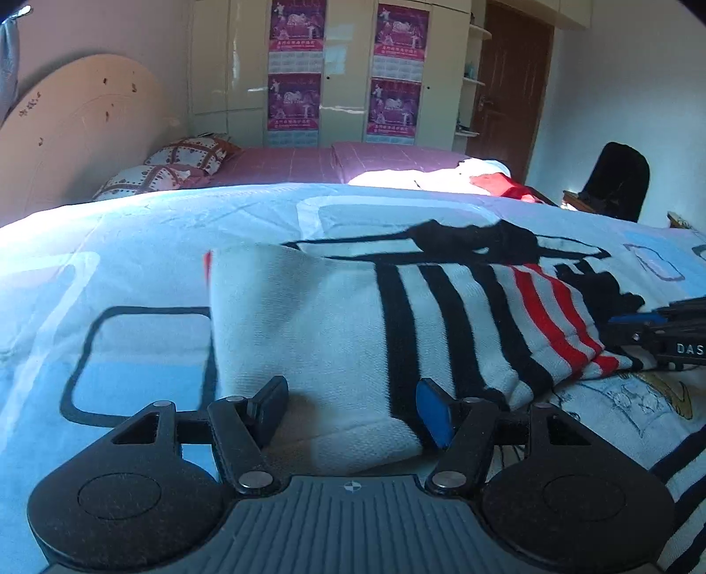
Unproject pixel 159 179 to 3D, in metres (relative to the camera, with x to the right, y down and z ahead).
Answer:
(-0.648, -0.420, 0.909)

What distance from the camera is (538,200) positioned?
124.1cm

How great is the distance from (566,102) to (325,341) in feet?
12.268

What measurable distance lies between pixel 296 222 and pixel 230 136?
2.311 m

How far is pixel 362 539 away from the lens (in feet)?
0.159

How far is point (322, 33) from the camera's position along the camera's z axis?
1.743 metres

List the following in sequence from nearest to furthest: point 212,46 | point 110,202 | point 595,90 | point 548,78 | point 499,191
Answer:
point 110,202 → point 499,191 → point 212,46 → point 595,90 → point 548,78

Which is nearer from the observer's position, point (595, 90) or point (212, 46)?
point (212, 46)

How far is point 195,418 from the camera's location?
87mm

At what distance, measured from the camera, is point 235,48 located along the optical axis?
1.691 metres

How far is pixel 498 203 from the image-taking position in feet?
1.411

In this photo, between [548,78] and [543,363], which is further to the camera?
[548,78]

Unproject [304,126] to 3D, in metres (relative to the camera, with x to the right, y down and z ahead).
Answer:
(-0.369, -1.336, 2.193)

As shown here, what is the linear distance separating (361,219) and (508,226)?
16.8 centimetres

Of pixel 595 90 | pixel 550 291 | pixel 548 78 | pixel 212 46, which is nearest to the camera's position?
pixel 550 291

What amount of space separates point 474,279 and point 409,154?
66.77 inches

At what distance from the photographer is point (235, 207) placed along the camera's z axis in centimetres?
34.6

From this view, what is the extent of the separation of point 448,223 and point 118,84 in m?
1.544

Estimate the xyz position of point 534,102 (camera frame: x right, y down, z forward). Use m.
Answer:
(1.916, -2.171, 2.666)

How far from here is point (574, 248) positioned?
1.125ft

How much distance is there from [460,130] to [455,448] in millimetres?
3110

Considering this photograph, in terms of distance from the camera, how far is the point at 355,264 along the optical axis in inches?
9.45

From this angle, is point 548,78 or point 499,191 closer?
point 499,191
